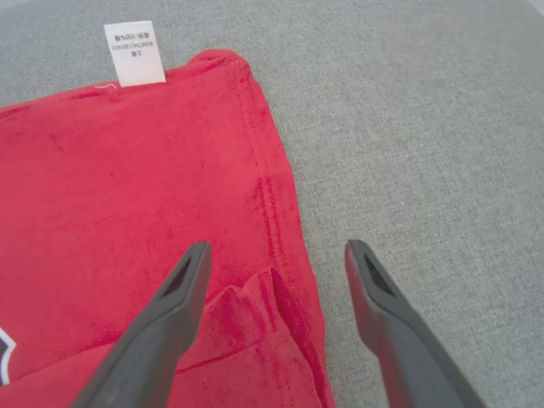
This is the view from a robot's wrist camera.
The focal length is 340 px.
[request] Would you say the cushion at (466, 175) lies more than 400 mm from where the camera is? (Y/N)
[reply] N
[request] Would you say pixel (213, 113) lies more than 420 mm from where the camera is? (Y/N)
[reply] N
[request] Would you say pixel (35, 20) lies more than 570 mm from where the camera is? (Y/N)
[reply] N
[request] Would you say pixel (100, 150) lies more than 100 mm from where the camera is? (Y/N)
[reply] Y
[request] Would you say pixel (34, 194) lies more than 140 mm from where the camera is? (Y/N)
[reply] Y
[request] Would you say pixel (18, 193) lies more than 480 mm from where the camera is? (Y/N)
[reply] N
